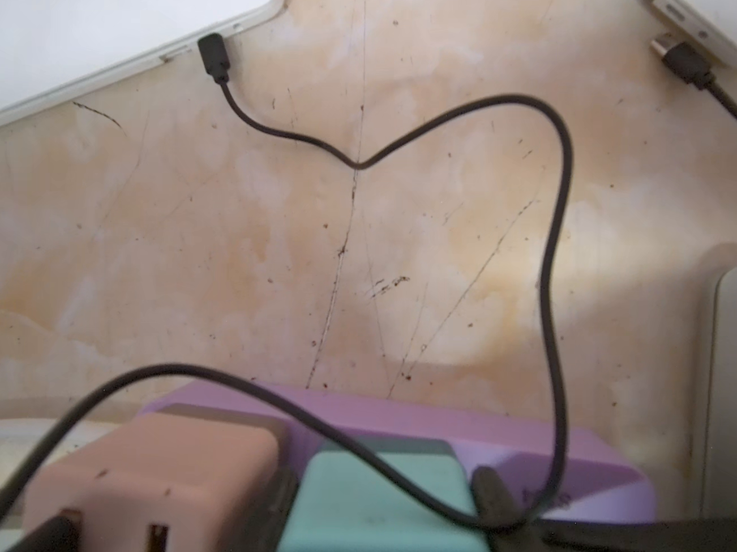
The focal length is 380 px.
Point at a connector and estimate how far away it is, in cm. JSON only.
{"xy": [683, 59], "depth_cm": 13.7}
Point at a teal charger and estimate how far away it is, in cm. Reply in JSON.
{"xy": [366, 544], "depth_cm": 6.6}
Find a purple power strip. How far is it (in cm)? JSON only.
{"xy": [604, 471], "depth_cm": 11.3}
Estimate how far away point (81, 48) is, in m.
0.146
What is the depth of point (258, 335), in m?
0.150
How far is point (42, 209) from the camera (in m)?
0.158
